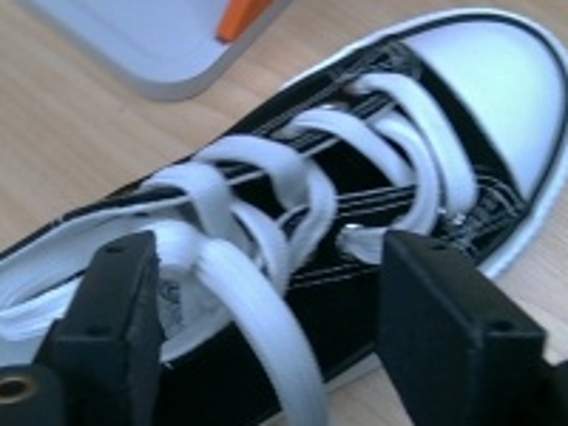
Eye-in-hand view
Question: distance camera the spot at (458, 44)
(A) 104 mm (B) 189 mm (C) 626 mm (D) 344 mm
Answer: B

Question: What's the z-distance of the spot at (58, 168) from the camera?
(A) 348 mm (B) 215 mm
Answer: B

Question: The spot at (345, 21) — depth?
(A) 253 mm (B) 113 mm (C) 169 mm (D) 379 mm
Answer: A

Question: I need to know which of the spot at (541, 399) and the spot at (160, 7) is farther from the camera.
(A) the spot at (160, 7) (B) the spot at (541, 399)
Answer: A

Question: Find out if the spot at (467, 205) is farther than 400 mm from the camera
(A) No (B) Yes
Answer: A

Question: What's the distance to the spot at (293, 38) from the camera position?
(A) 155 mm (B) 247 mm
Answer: B

